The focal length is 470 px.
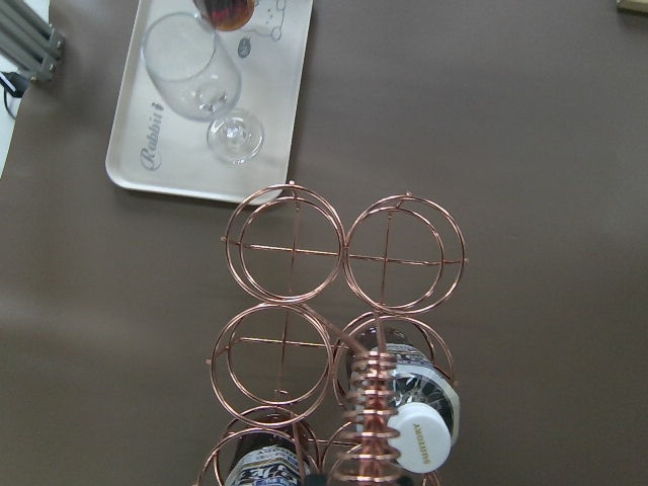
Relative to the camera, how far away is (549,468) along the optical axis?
51.9cm

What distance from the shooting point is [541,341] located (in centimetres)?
53.5

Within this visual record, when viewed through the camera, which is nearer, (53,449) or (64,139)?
(53,449)

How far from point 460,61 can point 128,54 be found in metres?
0.41

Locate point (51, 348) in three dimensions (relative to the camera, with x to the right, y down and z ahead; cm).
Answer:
(-31.3, 11.8, 53.9)

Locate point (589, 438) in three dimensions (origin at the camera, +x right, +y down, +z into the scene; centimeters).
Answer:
(29.6, 21.6, 52.4)

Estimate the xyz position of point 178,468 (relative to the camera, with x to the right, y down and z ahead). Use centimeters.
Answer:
(-16.1, 24.5, 51.8)

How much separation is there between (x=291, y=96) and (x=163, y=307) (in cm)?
28.8

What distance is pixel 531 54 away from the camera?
57.3 cm

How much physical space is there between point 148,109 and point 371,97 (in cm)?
26.8

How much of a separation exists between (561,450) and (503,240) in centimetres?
24.1

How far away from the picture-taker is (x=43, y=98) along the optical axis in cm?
57.4

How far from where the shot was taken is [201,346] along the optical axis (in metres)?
0.54

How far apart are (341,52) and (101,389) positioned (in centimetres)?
48.6

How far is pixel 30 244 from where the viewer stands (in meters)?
0.55

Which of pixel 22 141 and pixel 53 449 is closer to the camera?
pixel 53 449

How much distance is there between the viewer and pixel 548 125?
0.56m

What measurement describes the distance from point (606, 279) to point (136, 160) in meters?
0.57

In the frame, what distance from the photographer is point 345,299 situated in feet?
1.78

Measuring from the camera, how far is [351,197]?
554 millimetres
